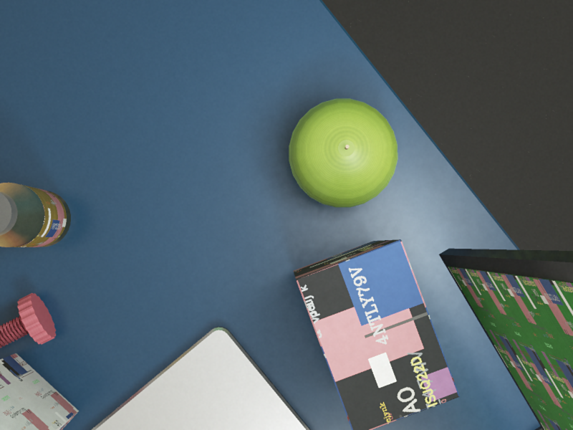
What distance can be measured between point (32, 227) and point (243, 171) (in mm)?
176

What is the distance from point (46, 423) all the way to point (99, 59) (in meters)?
0.284

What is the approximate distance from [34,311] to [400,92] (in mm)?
1036

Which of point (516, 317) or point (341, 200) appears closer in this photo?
point (516, 317)

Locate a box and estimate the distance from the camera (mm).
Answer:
(376, 334), 549 mm

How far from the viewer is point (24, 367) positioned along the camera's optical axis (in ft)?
2.309

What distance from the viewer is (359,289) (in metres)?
0.549

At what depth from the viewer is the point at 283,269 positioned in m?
0.720

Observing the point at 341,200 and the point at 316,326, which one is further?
the point at 341,200

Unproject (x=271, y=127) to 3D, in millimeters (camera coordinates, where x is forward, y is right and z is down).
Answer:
(723, -12, -70)

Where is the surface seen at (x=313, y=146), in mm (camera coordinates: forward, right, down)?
(653, 19, -49)

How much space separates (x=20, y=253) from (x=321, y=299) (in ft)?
0.946

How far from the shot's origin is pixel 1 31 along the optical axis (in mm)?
725

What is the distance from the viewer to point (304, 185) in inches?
26.37

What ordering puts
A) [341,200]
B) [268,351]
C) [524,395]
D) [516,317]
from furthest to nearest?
[268,351]
[341,200]
[524,395]
[516,317]

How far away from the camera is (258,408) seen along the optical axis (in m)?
0.704

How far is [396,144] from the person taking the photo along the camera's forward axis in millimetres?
674

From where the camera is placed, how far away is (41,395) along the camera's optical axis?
678 millimetres
